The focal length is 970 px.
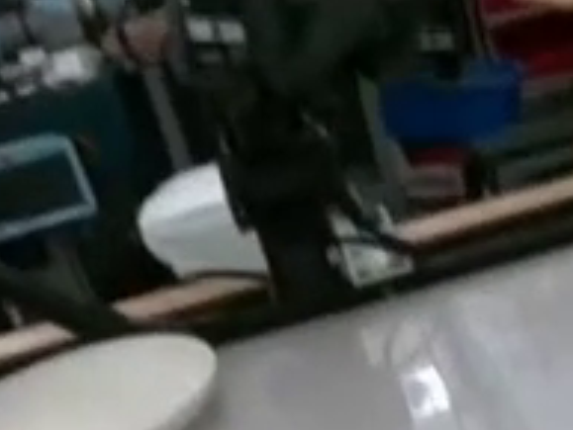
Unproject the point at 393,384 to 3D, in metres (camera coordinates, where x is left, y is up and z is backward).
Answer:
(-0.069, -0.109, -0.607)

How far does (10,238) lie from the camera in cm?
290.8

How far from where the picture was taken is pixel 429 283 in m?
0.749

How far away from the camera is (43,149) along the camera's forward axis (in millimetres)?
2863

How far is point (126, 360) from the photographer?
2.343 feet

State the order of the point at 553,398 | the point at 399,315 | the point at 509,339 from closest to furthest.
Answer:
the point at 553,398
the point at 509,339
the point at 399,315

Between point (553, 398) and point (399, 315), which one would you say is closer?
point (553, 398)

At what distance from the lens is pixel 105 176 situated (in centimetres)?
290.4

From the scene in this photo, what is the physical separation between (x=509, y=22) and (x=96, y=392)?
12.774 feet

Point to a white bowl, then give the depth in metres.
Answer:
[66, 416], 0.671 metres

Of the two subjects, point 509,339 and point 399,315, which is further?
point 399,315

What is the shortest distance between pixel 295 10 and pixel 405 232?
38.2cm

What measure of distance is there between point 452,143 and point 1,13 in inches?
58.32

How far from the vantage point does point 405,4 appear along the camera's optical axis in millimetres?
526

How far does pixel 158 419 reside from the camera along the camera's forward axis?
603 mm

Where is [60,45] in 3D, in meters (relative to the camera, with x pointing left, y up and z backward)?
(0.637, 0.484, -3.016)

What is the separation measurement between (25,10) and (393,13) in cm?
262.0

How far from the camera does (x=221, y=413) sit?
0.639 meters
